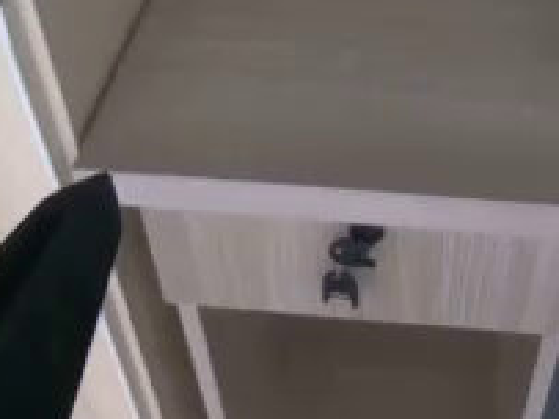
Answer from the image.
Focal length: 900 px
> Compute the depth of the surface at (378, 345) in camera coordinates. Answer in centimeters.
108.8 centimeters
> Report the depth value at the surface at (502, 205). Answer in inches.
20.4 inches
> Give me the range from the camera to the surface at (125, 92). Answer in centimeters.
59.4 centimeters
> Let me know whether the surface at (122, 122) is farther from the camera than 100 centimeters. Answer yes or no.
no
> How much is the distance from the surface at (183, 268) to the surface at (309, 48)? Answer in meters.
0.171 meters
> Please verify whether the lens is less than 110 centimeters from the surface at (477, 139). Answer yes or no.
yes
